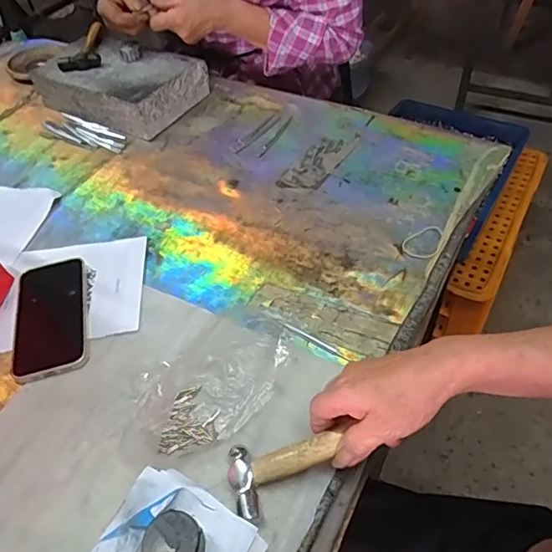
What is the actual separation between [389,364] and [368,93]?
1407mm

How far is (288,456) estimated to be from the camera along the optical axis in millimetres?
401

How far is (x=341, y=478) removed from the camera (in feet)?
1.324

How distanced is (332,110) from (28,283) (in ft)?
1.576

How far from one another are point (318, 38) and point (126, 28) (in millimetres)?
292

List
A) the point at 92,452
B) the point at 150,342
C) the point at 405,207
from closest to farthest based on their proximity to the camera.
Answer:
the point at 92,452
the point at 150,342
the point at 405,207

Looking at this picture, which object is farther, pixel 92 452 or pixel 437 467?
pixel 437 467

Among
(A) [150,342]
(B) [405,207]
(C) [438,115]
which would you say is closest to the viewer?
(A) [150,342]

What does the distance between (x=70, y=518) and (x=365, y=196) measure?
0.461 meters

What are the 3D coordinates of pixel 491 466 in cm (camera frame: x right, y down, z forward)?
(39.2, 34.6, 91.8)

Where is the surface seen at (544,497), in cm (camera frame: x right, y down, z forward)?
(46.8, 38.6, 88.1)

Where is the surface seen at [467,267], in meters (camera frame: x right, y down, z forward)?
(0.342, -0.016, 0.902)

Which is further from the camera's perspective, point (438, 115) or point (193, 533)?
point (438, 115)

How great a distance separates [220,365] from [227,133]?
0.398 meters

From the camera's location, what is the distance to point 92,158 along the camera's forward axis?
0.712 m

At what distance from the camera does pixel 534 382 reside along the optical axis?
35.2 centimetres

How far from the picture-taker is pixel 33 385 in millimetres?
482

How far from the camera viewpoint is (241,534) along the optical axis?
1.150 ft

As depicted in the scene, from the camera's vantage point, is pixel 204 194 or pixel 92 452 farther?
pixel 204 194

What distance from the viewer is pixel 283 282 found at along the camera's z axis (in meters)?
0.552

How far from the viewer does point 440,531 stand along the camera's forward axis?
0.443 metres

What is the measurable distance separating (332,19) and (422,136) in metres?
0.257

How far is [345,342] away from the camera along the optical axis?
49.8cm
